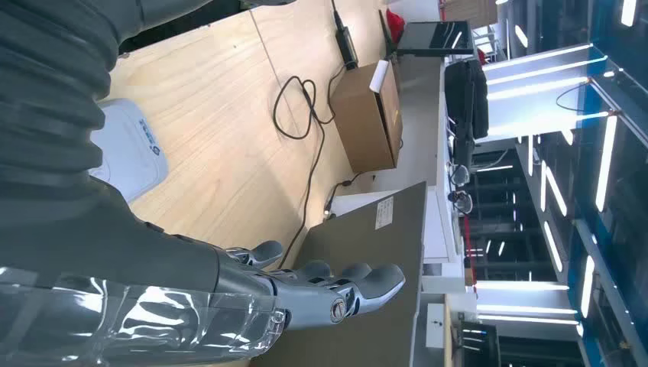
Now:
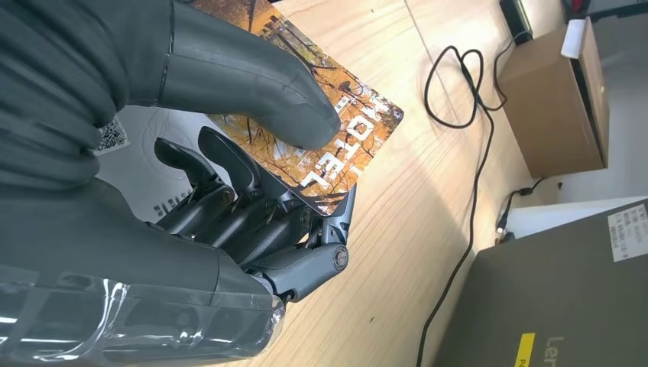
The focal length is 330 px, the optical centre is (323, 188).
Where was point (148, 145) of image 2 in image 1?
hidden
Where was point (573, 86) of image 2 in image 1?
[376, 111]
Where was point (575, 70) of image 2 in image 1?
[377, 100]
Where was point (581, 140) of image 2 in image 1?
[381, 148]
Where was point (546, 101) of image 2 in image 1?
[361, 119]
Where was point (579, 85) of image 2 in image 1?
[379, 111]
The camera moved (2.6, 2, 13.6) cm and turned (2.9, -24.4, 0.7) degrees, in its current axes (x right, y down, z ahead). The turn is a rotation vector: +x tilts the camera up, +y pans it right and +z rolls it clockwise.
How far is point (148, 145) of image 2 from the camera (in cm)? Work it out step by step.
Same point in image 1: hidden, so can't triangulate
Depth ~ 20.9 cm
